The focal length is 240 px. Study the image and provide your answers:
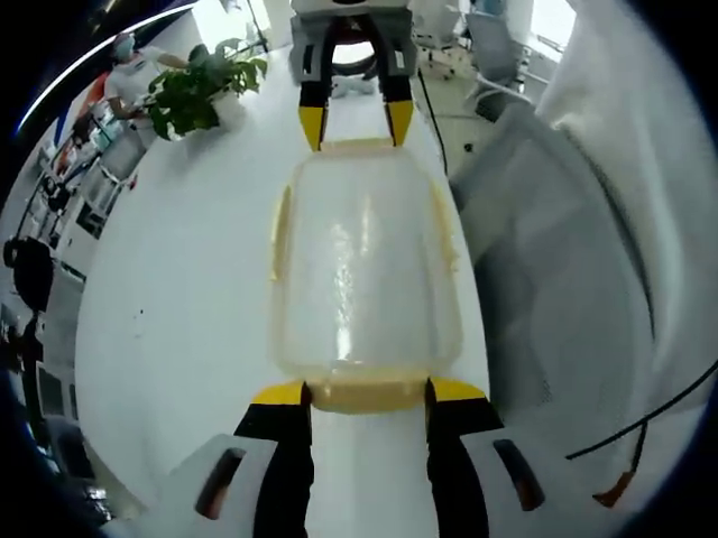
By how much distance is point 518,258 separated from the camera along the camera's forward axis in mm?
246

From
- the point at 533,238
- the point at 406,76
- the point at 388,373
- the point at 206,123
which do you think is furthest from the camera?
the point at 206,123

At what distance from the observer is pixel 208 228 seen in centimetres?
36.6

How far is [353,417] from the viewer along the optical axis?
0.754ft

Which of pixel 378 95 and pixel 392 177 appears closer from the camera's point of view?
pixel 392 177

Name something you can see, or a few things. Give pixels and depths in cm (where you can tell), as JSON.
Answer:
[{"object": "grey mesh chair", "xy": [549, 258]}, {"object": "clear plastic food container", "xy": [366, 258]}, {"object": "white table", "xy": [191, 290], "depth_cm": 31.7}, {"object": "potted plant", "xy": [203, 89]}]

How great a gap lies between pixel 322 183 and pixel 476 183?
9.16 inches

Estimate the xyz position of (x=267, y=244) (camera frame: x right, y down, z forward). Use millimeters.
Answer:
(-145, -37, 333)

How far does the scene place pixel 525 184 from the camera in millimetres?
225

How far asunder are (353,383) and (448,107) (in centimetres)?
221.4

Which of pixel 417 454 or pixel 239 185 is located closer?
pixel 417 454

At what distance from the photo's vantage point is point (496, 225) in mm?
279

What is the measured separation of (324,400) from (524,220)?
0.909ft

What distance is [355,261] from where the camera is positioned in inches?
6.55

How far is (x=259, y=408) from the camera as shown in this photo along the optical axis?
75 mm

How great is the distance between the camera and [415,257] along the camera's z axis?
168 millimetres

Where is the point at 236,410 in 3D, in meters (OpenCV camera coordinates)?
(-0.170, 0.185, 0.239)

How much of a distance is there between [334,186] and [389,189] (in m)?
0.046
